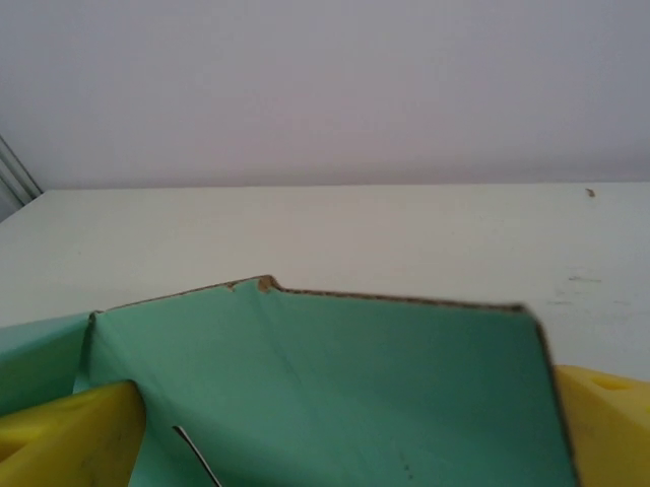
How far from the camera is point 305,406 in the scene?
0.075 meters

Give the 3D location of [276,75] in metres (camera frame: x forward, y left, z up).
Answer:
(0.403, 0.051, 0.171)

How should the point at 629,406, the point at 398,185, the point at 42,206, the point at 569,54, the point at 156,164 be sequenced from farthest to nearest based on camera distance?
1. the point at 42,206
2. the point at 156,164
3. the point at 398,185
4. the point at 569,54
5. the point at 629,406

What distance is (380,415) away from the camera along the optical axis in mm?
70

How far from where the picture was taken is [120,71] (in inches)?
17.34

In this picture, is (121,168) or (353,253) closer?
(353,253)

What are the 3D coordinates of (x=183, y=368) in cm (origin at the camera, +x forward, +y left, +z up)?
(8.3, 3.0, -2.7)

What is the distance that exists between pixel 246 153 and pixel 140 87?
0.451 ft

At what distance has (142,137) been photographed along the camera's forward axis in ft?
1.644

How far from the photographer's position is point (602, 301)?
28.0cm

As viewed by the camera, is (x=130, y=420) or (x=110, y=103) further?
(x=110, y=103)

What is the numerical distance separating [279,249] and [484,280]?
0.195 meters

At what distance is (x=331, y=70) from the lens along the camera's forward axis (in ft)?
1.279

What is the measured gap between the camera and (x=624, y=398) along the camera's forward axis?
0.073 m

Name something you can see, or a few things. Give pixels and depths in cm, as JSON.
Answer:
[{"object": "paper box", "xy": [335, 375], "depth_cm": 7.0}]

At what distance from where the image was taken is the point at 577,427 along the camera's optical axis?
0.079 m

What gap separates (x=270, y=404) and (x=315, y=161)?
406mm

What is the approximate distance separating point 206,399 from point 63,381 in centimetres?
3.3
